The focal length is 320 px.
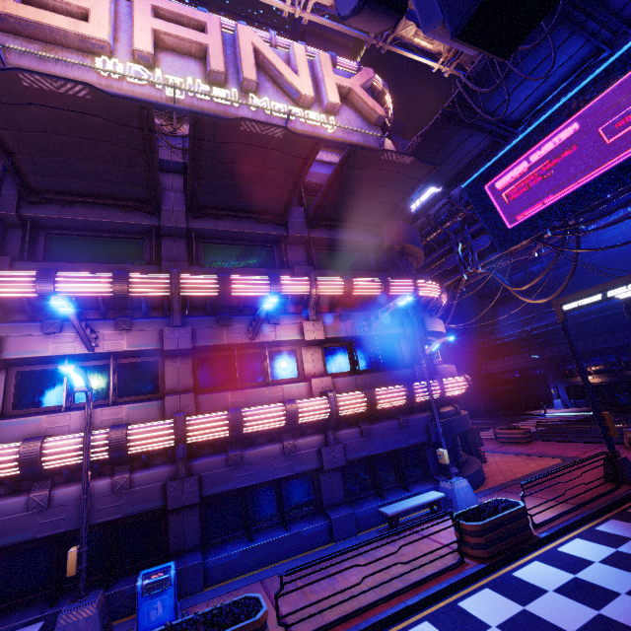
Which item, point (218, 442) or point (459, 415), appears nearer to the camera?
point (218, 442)

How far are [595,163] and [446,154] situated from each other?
6.14 meters

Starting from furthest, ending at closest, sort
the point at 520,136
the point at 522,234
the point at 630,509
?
1. the point at 522,234
2. the point at 520,136
3. the point at 630,509

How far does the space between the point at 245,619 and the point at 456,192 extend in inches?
814

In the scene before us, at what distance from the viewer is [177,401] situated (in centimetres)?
1003

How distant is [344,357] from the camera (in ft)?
45.1

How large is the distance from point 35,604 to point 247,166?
1360 cm

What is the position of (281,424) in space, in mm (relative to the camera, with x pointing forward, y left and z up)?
(10508, 1133, -3628)

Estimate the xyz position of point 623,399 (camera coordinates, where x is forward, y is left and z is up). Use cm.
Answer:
(2928, -2859, -782)

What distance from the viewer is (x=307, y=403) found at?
35.7 ft

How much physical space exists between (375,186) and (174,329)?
9566 millimetres

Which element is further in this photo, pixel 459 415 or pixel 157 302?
pixel 459 415

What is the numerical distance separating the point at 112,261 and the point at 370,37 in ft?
60.3

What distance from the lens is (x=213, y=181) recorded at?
11320 mm

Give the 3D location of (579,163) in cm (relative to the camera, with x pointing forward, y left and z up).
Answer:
(1315, -1099, 635)

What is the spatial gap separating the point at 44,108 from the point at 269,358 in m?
9.67

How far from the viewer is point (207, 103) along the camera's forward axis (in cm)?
1299

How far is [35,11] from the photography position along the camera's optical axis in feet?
34.9

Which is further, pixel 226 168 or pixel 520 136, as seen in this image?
pixel 520 136

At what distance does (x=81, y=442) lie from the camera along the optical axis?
827cm

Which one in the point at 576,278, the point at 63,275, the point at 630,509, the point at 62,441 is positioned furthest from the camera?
the point at 576,278

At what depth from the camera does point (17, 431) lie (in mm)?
8484

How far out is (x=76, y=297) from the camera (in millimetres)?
9547
